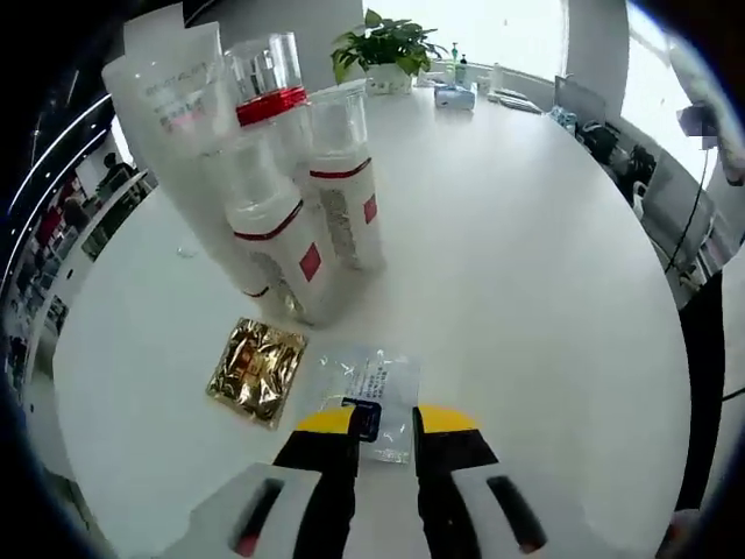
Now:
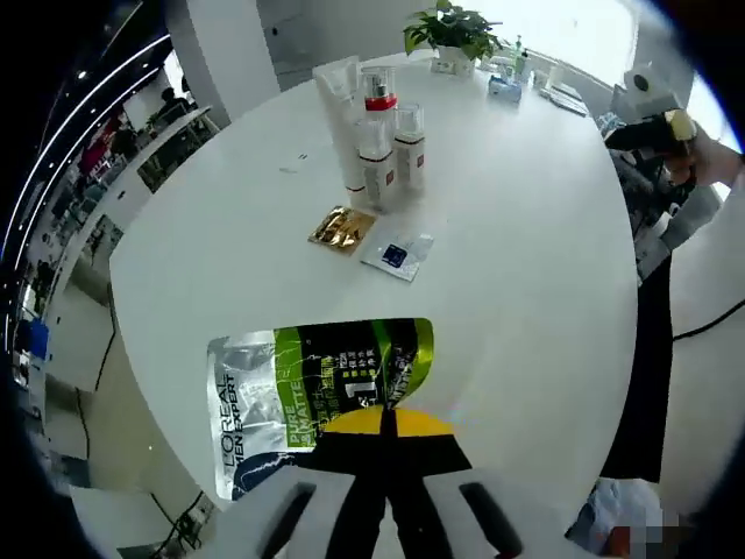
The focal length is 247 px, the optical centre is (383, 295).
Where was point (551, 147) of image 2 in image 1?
[528, 155]
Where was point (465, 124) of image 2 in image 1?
[417, 145]
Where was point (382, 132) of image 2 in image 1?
[265, 158]
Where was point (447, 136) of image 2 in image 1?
[399, 164]
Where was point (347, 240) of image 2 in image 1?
[264, 395]
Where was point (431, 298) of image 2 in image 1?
hidden
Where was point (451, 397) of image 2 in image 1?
out of view
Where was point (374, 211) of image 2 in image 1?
[300, 326]
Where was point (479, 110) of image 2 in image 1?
[427, 128]
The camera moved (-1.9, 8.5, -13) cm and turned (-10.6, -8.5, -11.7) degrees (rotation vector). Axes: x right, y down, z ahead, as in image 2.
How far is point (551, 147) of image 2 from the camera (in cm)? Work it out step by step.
Same point in image 1: (528, 155)
Lens distortion: too large to triangulate
Estimated depth ≈ 36.0 cm
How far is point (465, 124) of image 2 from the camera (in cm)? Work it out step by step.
Same point in image 1: (417, 145)
Lens distortion: too large to triangulate
Estimated depth ≈ 39.9 cm
